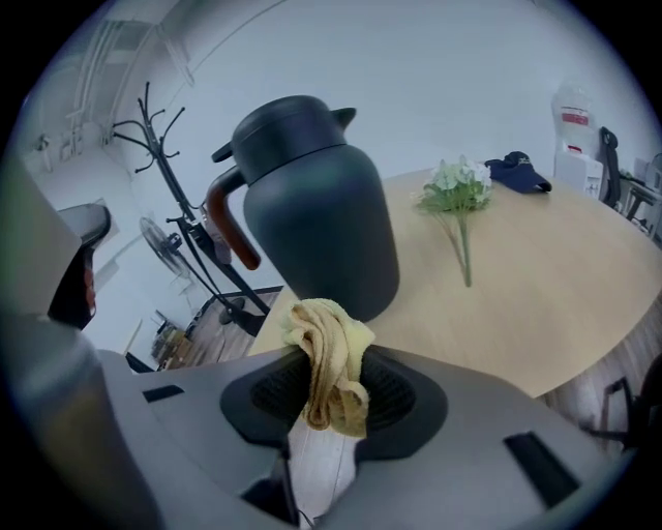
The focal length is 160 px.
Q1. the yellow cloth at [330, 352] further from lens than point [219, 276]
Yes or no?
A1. No.

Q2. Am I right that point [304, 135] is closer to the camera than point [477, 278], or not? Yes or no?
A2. Yes.

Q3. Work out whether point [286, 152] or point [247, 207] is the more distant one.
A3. Point [247, 207].

